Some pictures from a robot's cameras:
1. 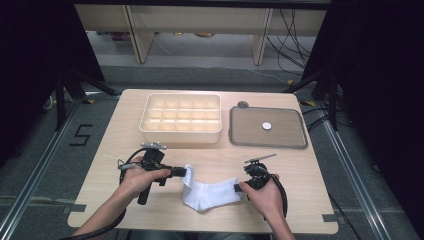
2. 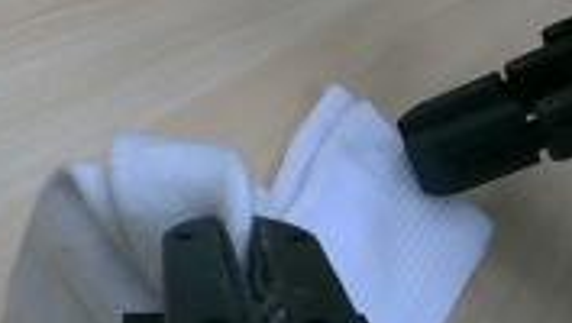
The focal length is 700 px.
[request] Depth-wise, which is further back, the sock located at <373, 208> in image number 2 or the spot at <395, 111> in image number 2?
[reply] the spot at <395, 111> in image number 2
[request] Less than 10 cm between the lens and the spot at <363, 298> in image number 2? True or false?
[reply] false
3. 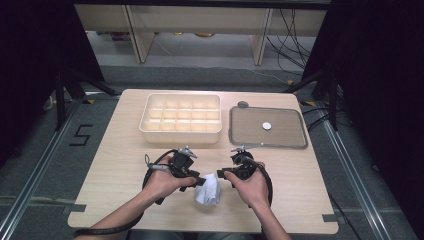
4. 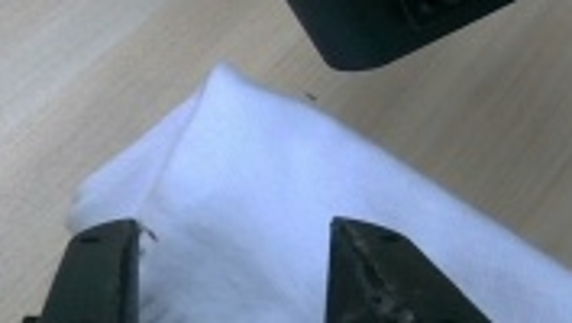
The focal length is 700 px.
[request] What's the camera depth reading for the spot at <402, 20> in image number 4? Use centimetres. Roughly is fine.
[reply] 13 cm
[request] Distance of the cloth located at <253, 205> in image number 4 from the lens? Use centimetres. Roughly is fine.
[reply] 13 cm
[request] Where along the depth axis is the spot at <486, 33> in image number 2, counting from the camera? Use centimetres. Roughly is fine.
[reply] 41 cm
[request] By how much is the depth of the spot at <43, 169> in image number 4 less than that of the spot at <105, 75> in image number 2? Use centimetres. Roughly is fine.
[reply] 6 cm
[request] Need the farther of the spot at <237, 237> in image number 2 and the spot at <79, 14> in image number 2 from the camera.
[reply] the spot at <79, 14> in image number 2
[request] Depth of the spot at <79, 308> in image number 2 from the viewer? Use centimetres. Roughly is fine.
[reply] 13 cm
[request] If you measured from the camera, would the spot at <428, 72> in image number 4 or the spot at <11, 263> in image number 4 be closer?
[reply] the spot at <11, 263> in image number 4
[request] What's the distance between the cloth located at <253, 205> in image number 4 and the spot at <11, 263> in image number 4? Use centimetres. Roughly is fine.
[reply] 6 cm
